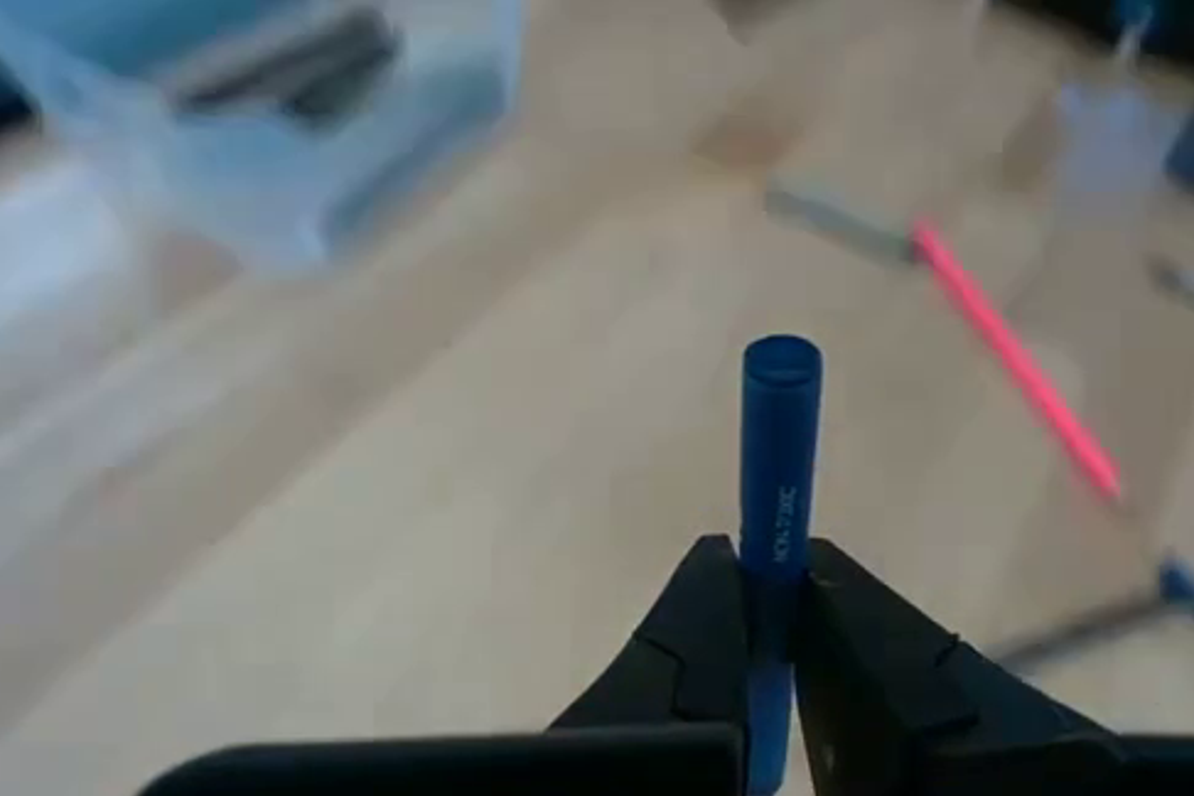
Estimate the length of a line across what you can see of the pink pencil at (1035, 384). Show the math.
Physical size ≈ 16.2 cm
Edges: (914, 227), (1121, 495)
Apparent size = √((1121 − 914)² + (495 − 227)²) = 339 px
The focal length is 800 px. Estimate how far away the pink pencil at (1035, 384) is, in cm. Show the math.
Distance = focal length × physical size ÷ apparent size = 800 × 16.2 ÷ 339 = 38.2 cm
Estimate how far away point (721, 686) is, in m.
0.065
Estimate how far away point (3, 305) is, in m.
0.310
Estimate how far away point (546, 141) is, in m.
0.405
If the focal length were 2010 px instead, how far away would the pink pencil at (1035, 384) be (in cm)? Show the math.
Distance = focal length × physical size ÷ apparent size = 2010 × 16.2 ÷ 339 = 96.1 cm
